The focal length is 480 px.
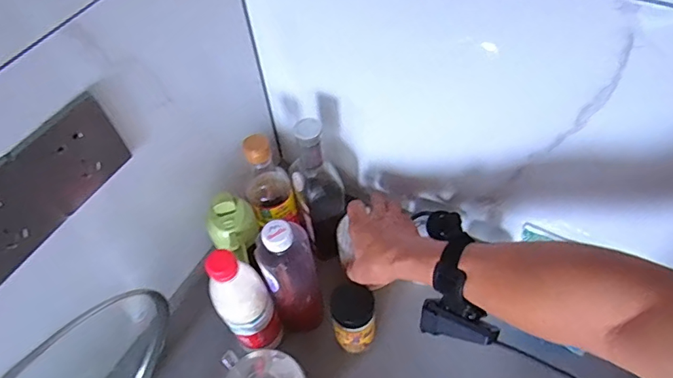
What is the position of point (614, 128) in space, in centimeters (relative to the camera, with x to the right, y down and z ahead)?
(26.5, -5.8, 45.6)

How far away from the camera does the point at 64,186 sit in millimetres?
446

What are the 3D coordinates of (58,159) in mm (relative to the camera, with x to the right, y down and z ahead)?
(-248, -27, 429)

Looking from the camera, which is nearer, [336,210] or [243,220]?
[243,220]

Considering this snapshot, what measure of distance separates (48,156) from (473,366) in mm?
572

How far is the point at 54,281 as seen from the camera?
587 mm

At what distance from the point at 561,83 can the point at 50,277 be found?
2.016ft

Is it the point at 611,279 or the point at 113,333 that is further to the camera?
the point at 113,333

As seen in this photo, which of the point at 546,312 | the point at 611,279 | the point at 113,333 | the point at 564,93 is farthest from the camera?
the point at 113,333

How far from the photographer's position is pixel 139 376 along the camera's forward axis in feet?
1.975

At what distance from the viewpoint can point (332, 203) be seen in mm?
674

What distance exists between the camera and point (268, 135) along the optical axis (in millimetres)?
760

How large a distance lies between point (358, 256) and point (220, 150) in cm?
30.2

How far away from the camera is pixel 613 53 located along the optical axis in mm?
404

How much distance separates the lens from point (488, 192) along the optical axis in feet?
2.031

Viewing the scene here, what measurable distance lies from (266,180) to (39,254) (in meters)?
0.290

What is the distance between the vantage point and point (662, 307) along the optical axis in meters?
0.321

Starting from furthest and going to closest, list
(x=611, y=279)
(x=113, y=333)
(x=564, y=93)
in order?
(x=113, y=333), (x=564, y=93), (x=611, y=279)

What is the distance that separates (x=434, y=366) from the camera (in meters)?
0.676

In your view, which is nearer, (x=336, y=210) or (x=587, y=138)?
(x=587, y=138)

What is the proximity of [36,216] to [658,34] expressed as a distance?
1.788ft

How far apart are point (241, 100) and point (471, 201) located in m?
0.377

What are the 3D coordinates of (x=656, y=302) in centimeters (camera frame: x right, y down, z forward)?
(21.6, 7.7, 32.4)
